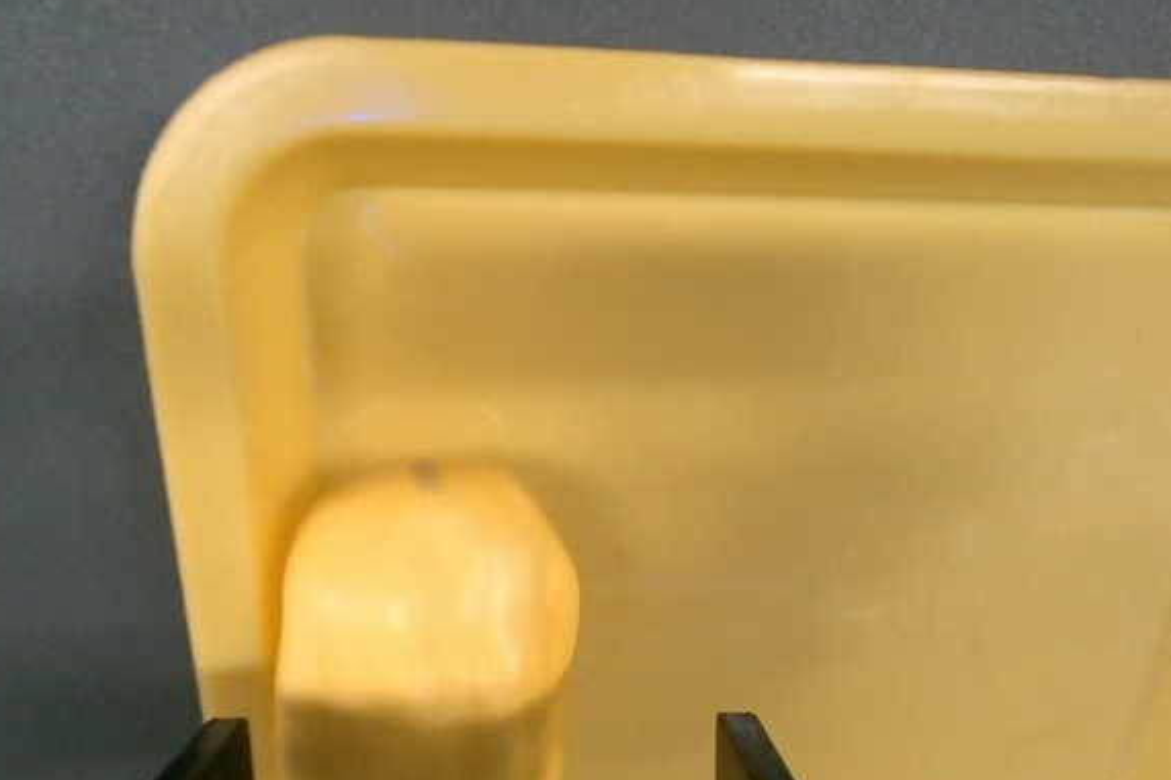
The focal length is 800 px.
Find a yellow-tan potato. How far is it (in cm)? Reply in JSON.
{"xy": [424, 654], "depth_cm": 15.3}
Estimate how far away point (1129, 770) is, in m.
0.268
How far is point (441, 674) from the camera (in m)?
0.154
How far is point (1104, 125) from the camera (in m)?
0.164
